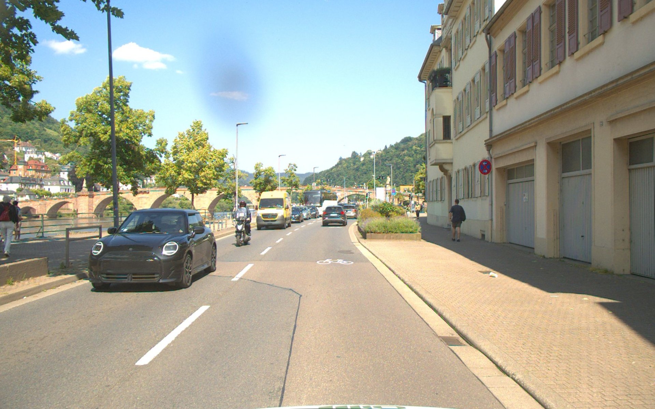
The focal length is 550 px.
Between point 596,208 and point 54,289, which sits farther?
point 596,208

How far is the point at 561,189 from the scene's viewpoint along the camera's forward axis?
15.5 m

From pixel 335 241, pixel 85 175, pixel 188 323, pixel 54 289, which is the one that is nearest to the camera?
pixel 188 323

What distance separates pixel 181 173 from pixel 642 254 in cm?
3792

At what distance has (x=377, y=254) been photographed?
664 inches

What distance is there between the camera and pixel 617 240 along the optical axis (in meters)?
11.8

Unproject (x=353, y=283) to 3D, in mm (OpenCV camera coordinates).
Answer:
(399, 1550, 10884)

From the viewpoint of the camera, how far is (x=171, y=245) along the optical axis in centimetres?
1011

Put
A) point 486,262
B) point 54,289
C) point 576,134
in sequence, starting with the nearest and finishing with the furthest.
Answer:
point 54,289 < point 576,134 < point 486,262

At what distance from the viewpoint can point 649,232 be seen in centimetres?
1109

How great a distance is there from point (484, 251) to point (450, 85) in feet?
57.9

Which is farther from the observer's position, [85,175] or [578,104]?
[85,175]

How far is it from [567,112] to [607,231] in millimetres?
3282

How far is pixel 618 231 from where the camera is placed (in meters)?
11.8

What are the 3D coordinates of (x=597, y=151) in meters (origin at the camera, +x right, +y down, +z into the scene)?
(6.05, -1.08, 12.59)

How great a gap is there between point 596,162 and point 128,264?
33.8ft

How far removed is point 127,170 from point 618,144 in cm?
2669

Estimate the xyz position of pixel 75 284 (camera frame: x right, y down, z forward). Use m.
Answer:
(-4.95, 1.53, 10.60)

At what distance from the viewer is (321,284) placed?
34.4 feet

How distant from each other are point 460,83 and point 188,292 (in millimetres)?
22999

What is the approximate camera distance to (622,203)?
38.6 ft

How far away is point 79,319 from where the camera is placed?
7.26 meters

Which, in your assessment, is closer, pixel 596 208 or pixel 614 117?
pixel 614 117
